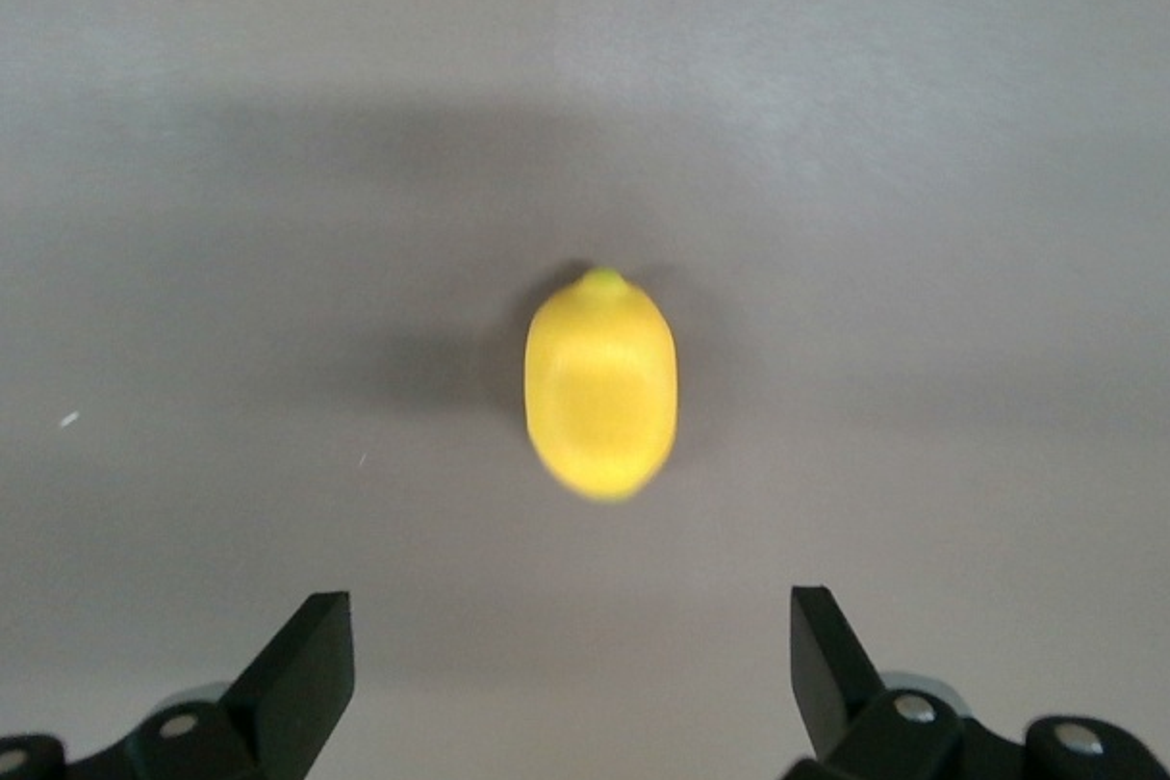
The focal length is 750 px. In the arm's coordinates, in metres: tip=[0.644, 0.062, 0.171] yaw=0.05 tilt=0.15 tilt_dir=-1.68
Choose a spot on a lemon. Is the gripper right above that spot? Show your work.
Lemon: pixel (603, 390)
Going straight down, the gripper lands at: (594, 421)
Offset right in the picture ≈ 0.004 m
Offset up in the picture ≈ 0.012 m
Picture right, in the arm's axes = (cos(yaw), sin(yaw)) = (cos(0.05), sin(0.05)) = (0.999, 0.050)
Picture up, in the arm's axes = (-sin(yaw), cos(yaw)) = (-0.050, 0.999)
Move = offset right * picture right + offset up * picture up = 0.004 * (0.999, 0.050) + 0.012 * (-0.050, 0.999) = (0.003, 0.012) m
New position = tip + move = (0.644, 0.062) + (0.003, 0.012) = (0.647, 0.074) m
Distance to move = sqrt(0.003^2 + 0.012^2) = 0.012 m
Lined up (within 0.02 m)? 0.012 < 0.02, so yes
